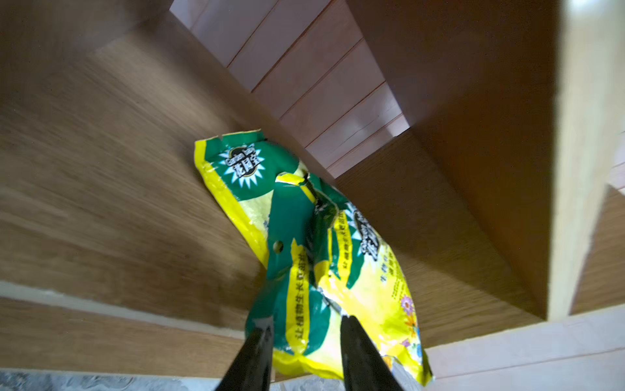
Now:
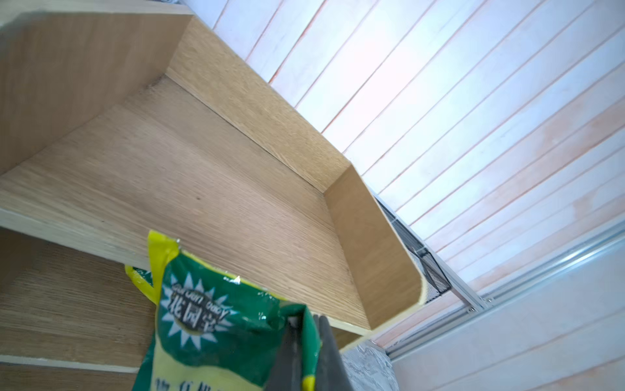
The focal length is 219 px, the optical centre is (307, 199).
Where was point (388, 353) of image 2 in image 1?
hidden
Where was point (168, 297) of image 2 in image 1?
moved
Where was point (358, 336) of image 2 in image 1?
[528, 320]
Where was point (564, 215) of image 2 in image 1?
out of view
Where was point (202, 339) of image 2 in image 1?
moved
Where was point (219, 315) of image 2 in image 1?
moved
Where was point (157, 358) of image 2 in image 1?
moved
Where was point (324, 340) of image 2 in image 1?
on the gripper
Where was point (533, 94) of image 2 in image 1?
out of view
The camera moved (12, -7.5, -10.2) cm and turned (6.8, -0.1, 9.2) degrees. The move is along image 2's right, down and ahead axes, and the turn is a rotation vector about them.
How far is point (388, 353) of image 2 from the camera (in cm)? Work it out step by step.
Same point in image 1: hidden, so can't triangulate
Estimated depth: about 84.1 cm
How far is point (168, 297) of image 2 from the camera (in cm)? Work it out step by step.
Same point in image 1: it moved, so can't triangulate
Estimated depth: about 9.2 cm
